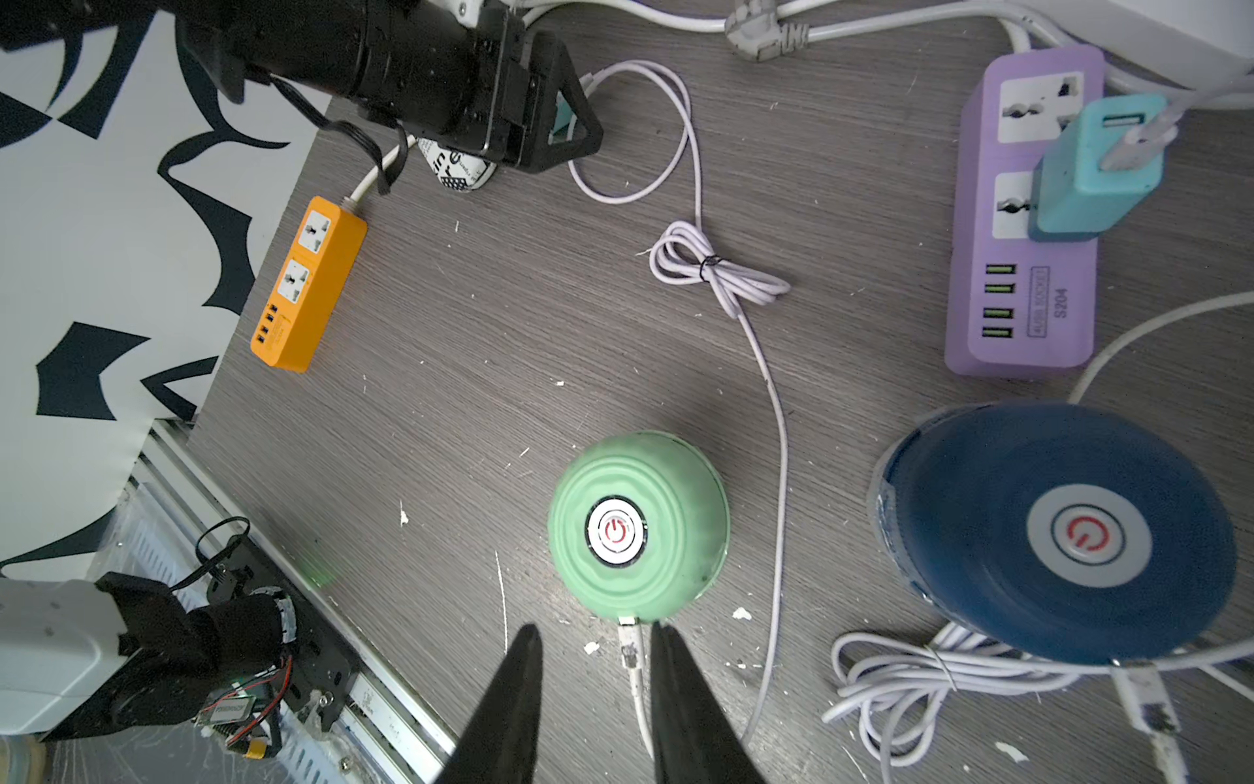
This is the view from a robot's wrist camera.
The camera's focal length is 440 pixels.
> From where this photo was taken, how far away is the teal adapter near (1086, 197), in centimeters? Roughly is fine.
18 centimeters
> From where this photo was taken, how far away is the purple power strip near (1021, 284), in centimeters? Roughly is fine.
22 centimeters
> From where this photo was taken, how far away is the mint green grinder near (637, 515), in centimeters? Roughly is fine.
19 centimeters
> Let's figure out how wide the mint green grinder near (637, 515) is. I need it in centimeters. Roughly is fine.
8 centimeters
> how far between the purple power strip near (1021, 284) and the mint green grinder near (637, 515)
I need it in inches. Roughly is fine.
9 inches
